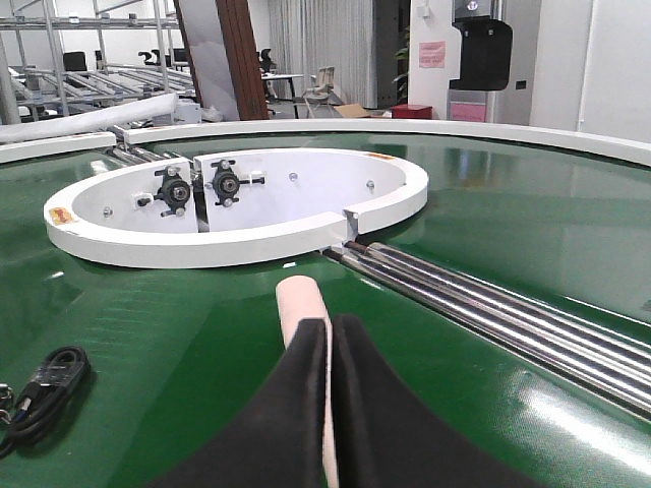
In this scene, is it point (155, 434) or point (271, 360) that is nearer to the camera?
point (155, 434)

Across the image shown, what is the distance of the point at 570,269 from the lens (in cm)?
59.8

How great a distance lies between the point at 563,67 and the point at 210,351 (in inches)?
133.55

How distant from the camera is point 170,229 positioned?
105.0cm

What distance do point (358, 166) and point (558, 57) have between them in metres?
2.740

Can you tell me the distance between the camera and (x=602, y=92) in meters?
3.090

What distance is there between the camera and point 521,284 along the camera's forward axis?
56.5cm

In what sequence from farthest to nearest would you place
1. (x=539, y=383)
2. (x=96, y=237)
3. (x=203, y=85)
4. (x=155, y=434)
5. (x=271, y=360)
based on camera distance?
(x=203, y=85), (x=96, y=237), (x=271, y=360), (x=539, y=383), (x=155, y=434)

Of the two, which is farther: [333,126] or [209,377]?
[333,126]

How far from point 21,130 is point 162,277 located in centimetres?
150.2

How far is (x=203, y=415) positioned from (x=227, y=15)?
5.913ft

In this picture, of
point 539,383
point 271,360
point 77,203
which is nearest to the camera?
point 539,383

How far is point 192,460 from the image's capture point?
6.3cm

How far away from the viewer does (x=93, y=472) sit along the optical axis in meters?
0.327

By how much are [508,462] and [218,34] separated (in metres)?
1.932

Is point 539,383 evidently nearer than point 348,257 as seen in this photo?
Yes

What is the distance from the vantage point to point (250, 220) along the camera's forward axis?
3.782ft

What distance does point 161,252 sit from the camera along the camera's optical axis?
1.984 feet

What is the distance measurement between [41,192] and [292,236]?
634 millimetres

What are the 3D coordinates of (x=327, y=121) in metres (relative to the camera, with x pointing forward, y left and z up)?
(1.686, 0.003, 0.351)

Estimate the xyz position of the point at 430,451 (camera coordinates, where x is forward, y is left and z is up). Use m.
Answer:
(0.065, -0.013, -0.029)

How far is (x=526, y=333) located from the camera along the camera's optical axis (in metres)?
0.465

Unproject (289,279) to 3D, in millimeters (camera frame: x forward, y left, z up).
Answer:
(452, 35, -48)
